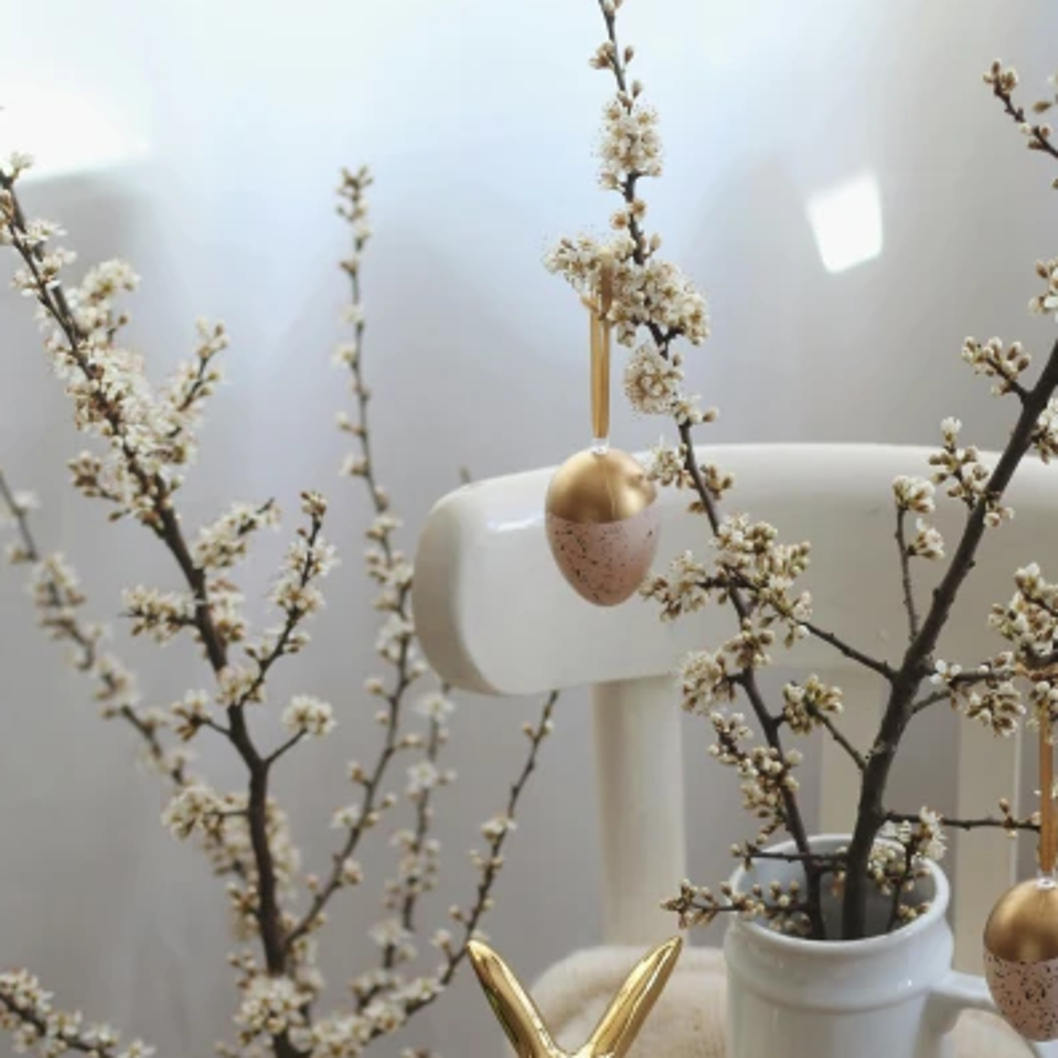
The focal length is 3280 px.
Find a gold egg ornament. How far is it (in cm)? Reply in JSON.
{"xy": [602, 492], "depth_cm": 107.6}
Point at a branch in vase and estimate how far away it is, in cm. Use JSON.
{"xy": [995, 487], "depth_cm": 102.2}
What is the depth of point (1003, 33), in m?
1.448
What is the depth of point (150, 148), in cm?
148.1
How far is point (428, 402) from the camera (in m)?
1.586
